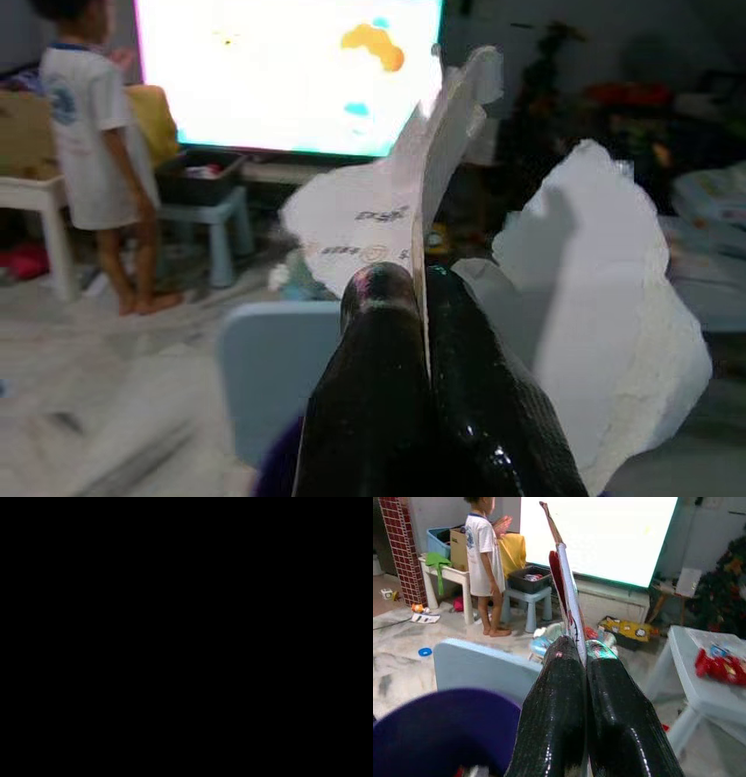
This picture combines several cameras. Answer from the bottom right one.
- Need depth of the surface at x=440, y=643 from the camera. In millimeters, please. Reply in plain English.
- The surface at x=440, y=643 sits 527 mm from the camera.
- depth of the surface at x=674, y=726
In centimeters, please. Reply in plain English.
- Relative to the camera, the surface at x=674, y=726 sits at a depth of 82.3 cm.
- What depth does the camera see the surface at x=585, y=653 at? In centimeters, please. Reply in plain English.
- The depth of the surface at x=585, y=653 is 8.0 cm.
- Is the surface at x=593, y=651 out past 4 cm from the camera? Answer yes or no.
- Yes
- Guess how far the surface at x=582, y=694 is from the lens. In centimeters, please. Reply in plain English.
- The surface at x=582, y=694 is at a depth of 6.3 cm.
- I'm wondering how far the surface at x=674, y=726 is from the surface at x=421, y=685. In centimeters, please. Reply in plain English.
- Taking depth into account, the surface at x=421, y=685 and the surface at x=674, y=726 are 122.0 cm apart.
